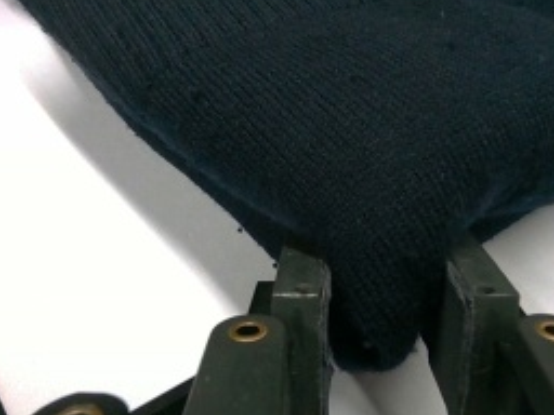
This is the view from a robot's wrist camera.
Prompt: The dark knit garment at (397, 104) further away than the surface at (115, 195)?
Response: No

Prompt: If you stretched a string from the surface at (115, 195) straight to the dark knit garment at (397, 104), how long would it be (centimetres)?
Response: Around 9.5 centimetres

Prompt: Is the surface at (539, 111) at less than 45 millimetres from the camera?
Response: No

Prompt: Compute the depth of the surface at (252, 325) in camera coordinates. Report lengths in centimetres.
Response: Around 7.1 centimetres

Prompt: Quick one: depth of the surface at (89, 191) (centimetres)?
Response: Around 15.4 centimetres

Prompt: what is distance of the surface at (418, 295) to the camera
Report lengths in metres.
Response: Around 0.079 metres

